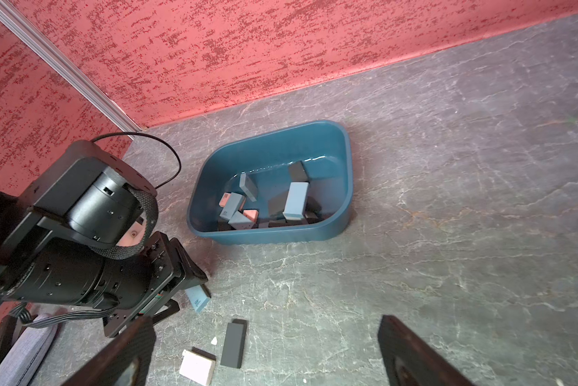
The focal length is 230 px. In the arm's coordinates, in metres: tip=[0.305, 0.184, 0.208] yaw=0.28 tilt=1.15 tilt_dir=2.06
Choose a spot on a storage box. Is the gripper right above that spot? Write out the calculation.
Storage box: pixel (272, 236)
Going straight down, the gripper lands at: (346, 363)
Gap right in the picture ≈ -0.060 m
Gap up in the picture ≈ 0.125 m
Picture right, in the arm's axes = (cos(yaw), sin(yaw)) = (cos(0.28), sin(0.28)) = (0.961, 0.276)
Picture up, in the arm's axes = (-sin(yaw), cos(yaw)) = (-0.276, 0.961)
Move = gap right × picture right + gap up × picture up = -0.060 × (0.961, 0.276) + 0.125 × (-0.276, 0.961) = (-0.092, 0.104) m
New position = tip + move = (0.305, 0.184) + (-0.092, 0.104) = (0.213, 0.288) m
Distance to move = √((-0.092)² + 0.104²) = 0.139 m
Lined up (within 0.02 m)? 0.139 ≥ 0.02, so no
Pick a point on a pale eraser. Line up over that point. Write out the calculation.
Pale eraser: pixel (197, 366)
Going straight down, the gripper lands at: (346, 363)
Gap right in the picture ≈ -0.180 m
Gap up in the picture ≈ -0.001 m
Picture right, in the arm's axes = (cos(yaw), sin(yaw)) = (cos(0.28), sin(0.28)) = (0.961, 0.276)
Picture up, in the arm's axes = (-sin(yaw), cos(yaw)) = (-0.276, 0.961)
Move = gap right × picture right + gap up × picture up = -0.180 × (0.961, 0.276) + (-0.001) × (-0.276, 0.961) = (-0.173, -0.051) m
New position = tip + move = (0.305, 0.184) + (-0.173, -0.051) = (0.132, 0.133) m
Distance to move = √((-0.173)² + (-0.051)²) = 0.180 m
Lined up already (within 0.02 m)? 0.180 ≥ 0.02, so no
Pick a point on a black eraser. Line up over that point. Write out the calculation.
Black eraser: pixel (233, 344)
Going straight down, the gripper lands at: (346, 363)
Gap right in the picture ≈ -0.131 m
Gap up in the picture ≈ 0.020 m
Picture right, in the arm's axes = (cos(yaw), sin(yaw)) = (cos(0.28), sin(0.28)) = (0.961, 0.276)
Picture up, in the arm's axes = (-sin(yaw), cos(yaw)) = (-0.276, 0.961)
Move = gap right × picture right + gap up × picture up = -0.131 × (0.961, 0.276) + 0.020 × (-0.276, 0.961) = (-0.131, -0.017) m
New position = tip + move = (0.305, 0.184) + (-0.131, -0.017) = (0.174, 0.167) m
Distance to move = √((-0.131)² + (-0.017)²) = 0.132 m
Lined up already (within 0.02 m)? 0.132 ≥ 0.02, so no
